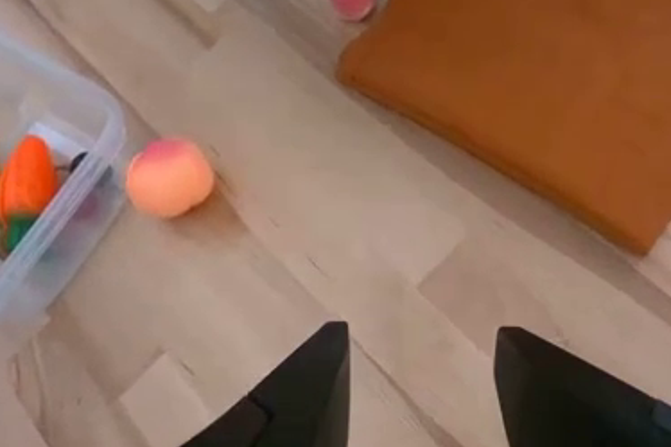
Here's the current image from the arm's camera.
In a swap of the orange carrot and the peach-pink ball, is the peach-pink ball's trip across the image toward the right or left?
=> left
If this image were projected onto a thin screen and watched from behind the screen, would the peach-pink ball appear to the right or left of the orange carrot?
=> left
